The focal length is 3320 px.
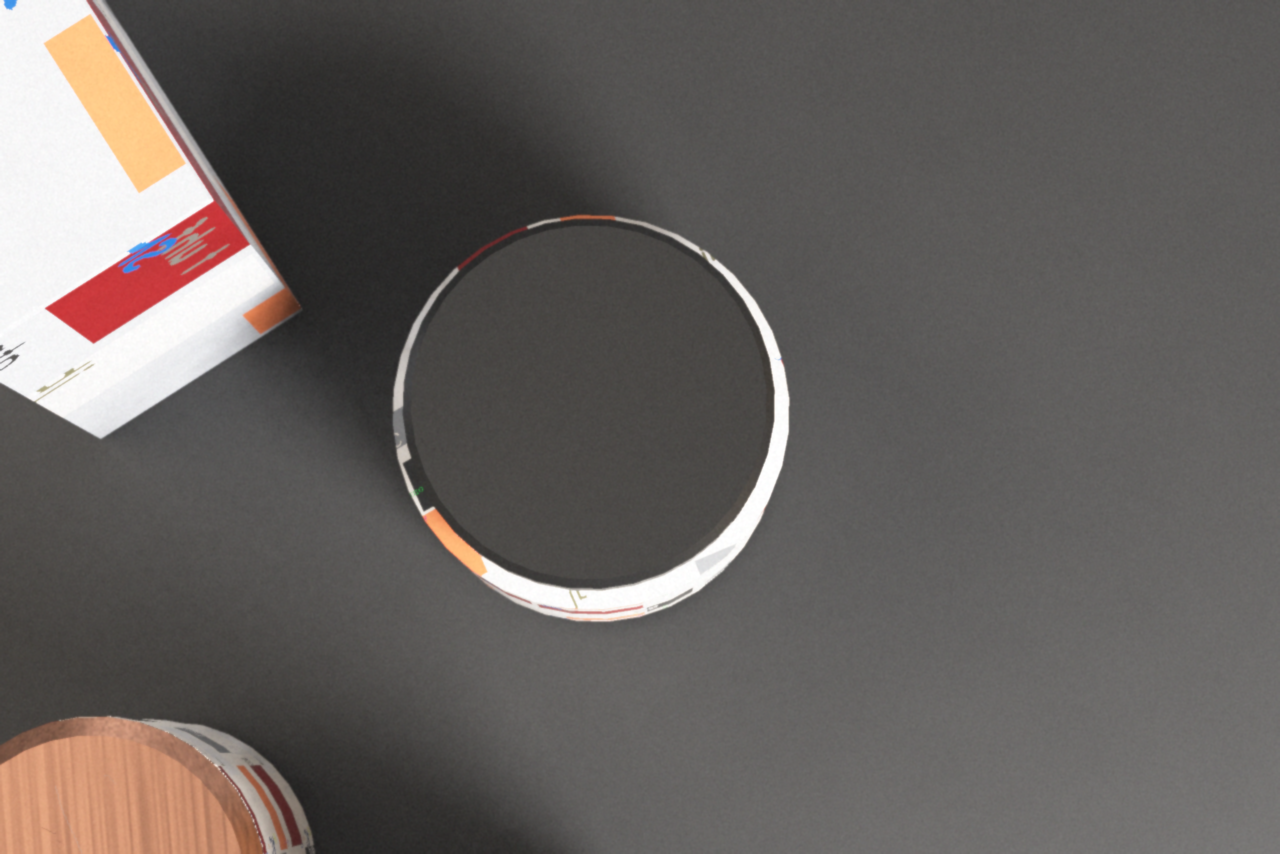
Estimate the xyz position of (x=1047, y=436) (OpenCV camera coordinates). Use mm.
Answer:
(101, 2, 820)

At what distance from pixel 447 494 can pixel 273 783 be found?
9.9 cm

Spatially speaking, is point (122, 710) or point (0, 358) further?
point (122, 710)

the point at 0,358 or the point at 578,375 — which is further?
the point at 578,375

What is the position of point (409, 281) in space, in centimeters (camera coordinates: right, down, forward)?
(-5.7, -3.6, 82.5)

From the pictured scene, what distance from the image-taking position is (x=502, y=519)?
0.724 meters

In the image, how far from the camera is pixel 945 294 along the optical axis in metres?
0.824

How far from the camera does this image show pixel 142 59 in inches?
32.57

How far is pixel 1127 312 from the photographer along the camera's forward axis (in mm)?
823

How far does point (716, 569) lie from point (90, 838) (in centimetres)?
16.2

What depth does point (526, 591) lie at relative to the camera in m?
0.741

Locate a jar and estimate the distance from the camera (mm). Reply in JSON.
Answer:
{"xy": [591, 416], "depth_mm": 726}

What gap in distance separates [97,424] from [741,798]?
18.1 centimetres

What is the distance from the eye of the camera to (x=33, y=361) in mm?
697

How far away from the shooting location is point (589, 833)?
31.93 inches

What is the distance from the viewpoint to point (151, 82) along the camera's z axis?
0.766 meters

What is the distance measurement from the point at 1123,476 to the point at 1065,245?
5.9cm

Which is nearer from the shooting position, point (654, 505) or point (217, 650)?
point (654, 505)
